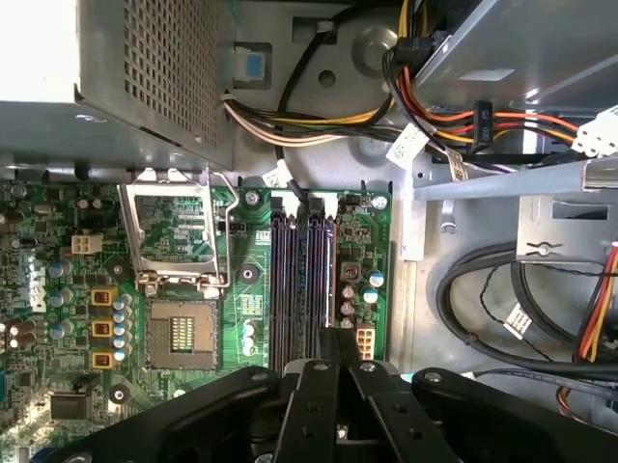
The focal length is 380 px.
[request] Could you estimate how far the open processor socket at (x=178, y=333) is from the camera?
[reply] From the lens, the open processor socket at (x=178, y=333) is about 0.222 m away.
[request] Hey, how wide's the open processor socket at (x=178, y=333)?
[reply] The breadth of the open processor socket at (x=178, y=333) is about 0.039 m.
